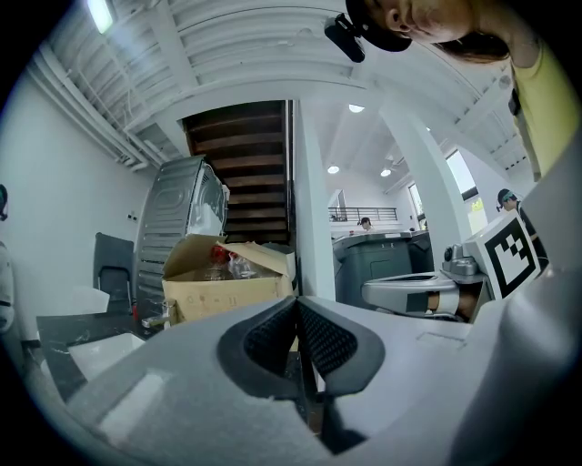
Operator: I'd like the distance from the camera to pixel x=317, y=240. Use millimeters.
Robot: 705 millimeters
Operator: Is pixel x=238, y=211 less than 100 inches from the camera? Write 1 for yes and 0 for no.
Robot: 1
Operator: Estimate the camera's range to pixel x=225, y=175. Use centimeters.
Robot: 174.5 centimeters
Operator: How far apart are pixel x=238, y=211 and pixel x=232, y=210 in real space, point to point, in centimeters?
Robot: 11.6 centimeters
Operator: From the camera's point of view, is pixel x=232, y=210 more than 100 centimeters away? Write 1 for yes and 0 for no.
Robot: 1
